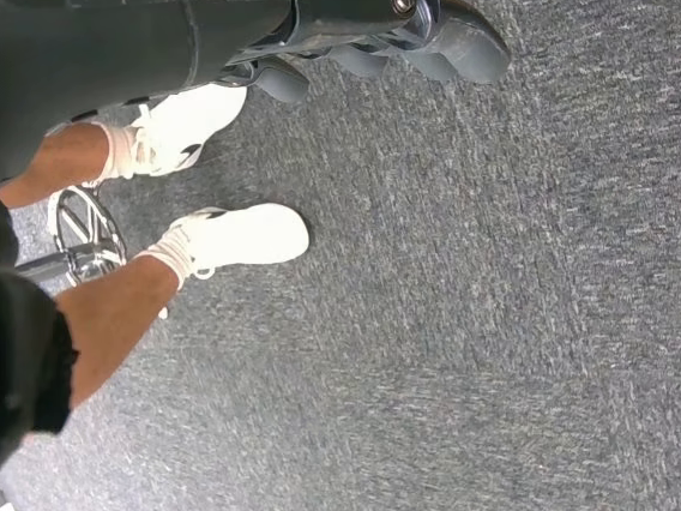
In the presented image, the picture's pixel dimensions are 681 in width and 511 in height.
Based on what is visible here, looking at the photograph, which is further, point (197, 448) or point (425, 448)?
point (197, 448)

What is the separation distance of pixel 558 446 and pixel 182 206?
794 millimetres

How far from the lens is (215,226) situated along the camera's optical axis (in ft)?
2.93

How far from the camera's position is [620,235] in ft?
1.86

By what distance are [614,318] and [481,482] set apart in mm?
359

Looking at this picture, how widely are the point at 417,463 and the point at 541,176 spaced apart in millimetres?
529

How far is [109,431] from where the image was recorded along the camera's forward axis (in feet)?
5.19

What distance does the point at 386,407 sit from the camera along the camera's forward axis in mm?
879

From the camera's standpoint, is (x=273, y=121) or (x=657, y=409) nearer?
(x=657, y=409)

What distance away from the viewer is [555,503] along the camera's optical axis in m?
0.73

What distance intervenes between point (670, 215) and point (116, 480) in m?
1.67

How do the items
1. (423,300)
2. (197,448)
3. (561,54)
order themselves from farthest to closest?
(197,448) > (423,300) > (561,54)

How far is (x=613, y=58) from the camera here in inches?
20.32

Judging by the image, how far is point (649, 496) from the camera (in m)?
0.65

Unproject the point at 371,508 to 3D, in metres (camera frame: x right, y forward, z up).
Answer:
(0.058, 0.975, -0.471)

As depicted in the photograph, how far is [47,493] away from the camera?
2032mm

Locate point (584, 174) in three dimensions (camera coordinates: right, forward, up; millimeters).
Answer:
(279, 571, 92)

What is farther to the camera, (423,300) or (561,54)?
(423,300)

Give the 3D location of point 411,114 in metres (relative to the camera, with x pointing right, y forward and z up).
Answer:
(0.096, 0.683, 0.189)

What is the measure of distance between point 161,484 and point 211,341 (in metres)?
0.58

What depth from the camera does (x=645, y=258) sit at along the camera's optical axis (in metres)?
0.56

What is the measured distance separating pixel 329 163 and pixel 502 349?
374mm

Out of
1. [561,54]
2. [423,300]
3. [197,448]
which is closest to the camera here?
[561,54]
